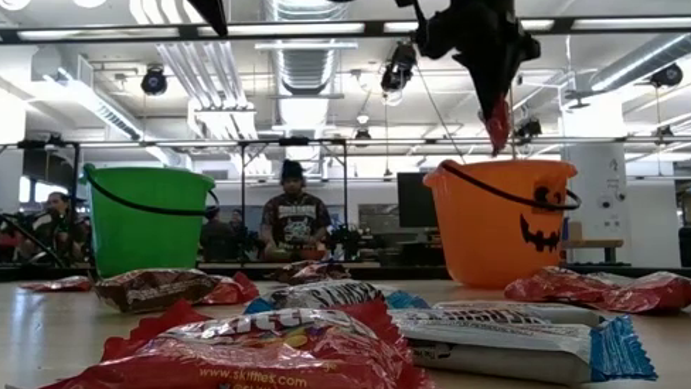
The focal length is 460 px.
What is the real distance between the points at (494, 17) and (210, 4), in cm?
30.5
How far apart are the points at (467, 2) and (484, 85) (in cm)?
10.3
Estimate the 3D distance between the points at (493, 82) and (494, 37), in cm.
4.8
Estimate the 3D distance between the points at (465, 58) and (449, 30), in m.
0.07
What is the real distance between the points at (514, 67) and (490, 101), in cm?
4.8
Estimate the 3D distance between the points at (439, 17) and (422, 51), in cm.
10.1
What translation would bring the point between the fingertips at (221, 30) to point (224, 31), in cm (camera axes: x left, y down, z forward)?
-0.2, -0.2, 1.0
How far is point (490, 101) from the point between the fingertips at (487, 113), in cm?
1.6
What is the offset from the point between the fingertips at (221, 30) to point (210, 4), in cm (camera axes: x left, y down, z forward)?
1.0, -2.1, -2.3
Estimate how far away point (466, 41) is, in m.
0.50
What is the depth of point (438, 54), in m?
0.58
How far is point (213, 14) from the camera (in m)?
0.53
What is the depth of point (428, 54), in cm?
57.8
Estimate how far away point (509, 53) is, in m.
0.49
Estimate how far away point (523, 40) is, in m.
0.55
